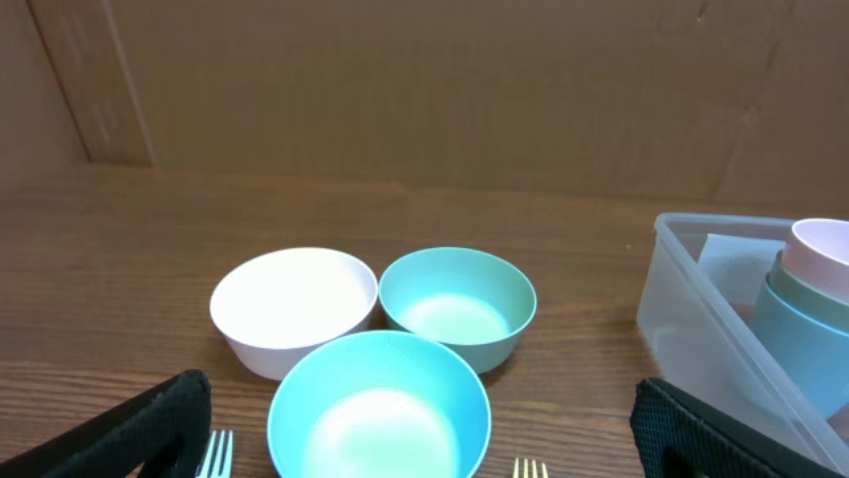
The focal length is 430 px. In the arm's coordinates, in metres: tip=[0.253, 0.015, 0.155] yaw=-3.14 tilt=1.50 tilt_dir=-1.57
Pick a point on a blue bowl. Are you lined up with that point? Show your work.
Blue bowl: pixel (378, 413)
Where the gripper would land if lowered vertically: below the picture
Offset right in the picture: about -0.021 m
Offset up in the picture: about 0.119 m
Picture right, in the arm's axes = (cos(yaw), sin(yaw)) = (cos(-3.14), sin(-3.14)) = (-1.000, -0.002)
Picture up, in the arm's axes = (-sin(yaw), cos(yaw)) = (0.002, -1.000)
Move = offset right * picture right + offset up * picture up = -0.021 * (-1.000, -0.002) + 0.119 * (0.002, -1.000) = (0.021, -0.119) m
Goal = tip + move = (0.253, 0.015) + (0.021, -0.119) = (0.274, -0.104) m
Distance to move = sqrt(0.021^2 + (-0.119)^2) = 0.121 m
Lined up (within 0.02 m)? 0.121 >= 0.02, so no
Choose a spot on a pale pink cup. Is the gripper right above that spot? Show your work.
Pale pink cup: pixel (815, 256)
Where the gripper would land if lowered vertically: below the picture
Offset right in the picture: about 0.227 m
Offset up in the picture: about 0.143 m
Picture right, in the arm's axes = (cos(yaw), sin(yaw)) = (cos(-3.14), sin(-3.14)) = (-1.000, -0.002)
Picture up, in the arm's axes = (-sin(yaw), cos(yaw)) = (0.002, -1.000)
Move = offset right * picture right + offset up * picture up = 0.227 * (-1.000, -0.002) + 0.143 * (0.002, -1.000) = (-0.227, -0.143) m
Goal = tip + move = (0.253, 0.015) + (-0.227, -0.143) = (0.026, -0.128) m
Distance to move = sqrt((-0.227)^2 + (-0.143)^2) = 0.268 m
Lined up (within 0.02 m)? 0.268 >= 0.02, so no
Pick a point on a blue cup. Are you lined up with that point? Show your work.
Blue cup: pixel (805, 344)
Where the gripper would land if lowered vertically: below the picture
Offset right in the picture: about 0.236 m
Offset up in the picture: about 0.127 m
Picture right, in the arm's axes = (cos(yaw), sin(yaw)) = (cos(-3.14), sin(-3.14)) = (-1.000, -0.002)
Picture up, in the arm's axes = (-sin(yaw), cos(yaw)) = (0.002, -1.000)
Move = offset right * picture right + offset up * picture up = 0.236 * (-1.000, -0.002) + 0.127 * (0.002, -1.000) = (-0.236, -0.127) m
Goal = tip + move = (0.253, 0.015) + (-0.236, -0.127) = (0.017, -0.112) m
Distance to move = sqrt((-0.236)^2 + (-0.127)^2) = 0.268 m
Lined up (within 0.02 m)? 0.268 >= 0.02, so no
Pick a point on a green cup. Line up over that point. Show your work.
Green cup: pixel (458, 298)
Where the gripper would land if lowered vertically: below the picture
Offset right in the picture: about 0.038 m
Offset up in the picture: about 0.243 m
Picture right, in the arm's axes = (cos(yaw), sin(yaw)) = (cos(-3.14), sin(-3.14)) = (-1.000, -0.002)
Picture up, in the arm's axes = (-sin(yaw), cos(yaw)) = (0.002, -1.000)
Move = offset right * picture right + offset up * picture up = 0.038 * (-1.000, -0.002) + 0.243 * (0.002, -1.000) = (-0.038, -0.243) m
Goal = tip + move = (0.253, 0.015) + (-0.038, -0.243) = (0.215, -0.228) m
Distance to move = sqrt((-0.038)^2 + (-0.243)^2) = 0.246 m
Lined up to begin with (within 0.02 m)? 0.246 >= 0.02, so no
